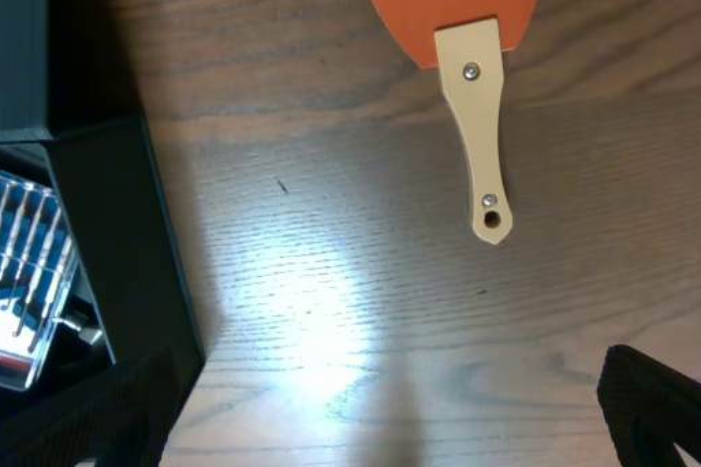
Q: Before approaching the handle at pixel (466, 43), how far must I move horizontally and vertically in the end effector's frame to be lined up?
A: right by 4cm and up by 6cm
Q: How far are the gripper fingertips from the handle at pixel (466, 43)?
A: 19cm
